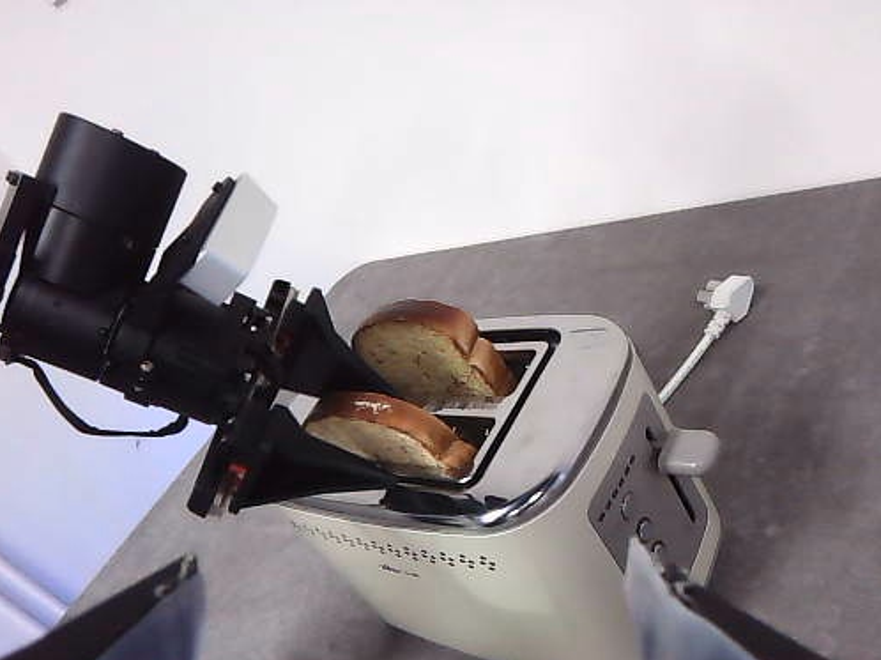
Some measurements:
Question: Approach-axis distance from fingertips to the toaster at (x=499, y=565), please. Use a full sentence.
Answer: Projected onto the approach axis, the distance from the fingertips to the toaster at (x=499, y=565) comes to 24.0 cm.

Question: Give the along-axis distance from the fingertip plane to the bread at (x=374, y=425). Use a full sentence.
Answer: The approach depth from the fingertips to the bread at (x=374, y=425) is about 27.5 cm.

Question: Determine the left-right offset of the toaster at (x=499, y=565) from the fingertips. Use a full sentence.
Answer: The left/right displacement of the toaster at (x=499, y=565) relative to the tool tip is 4.1 cm to the right.

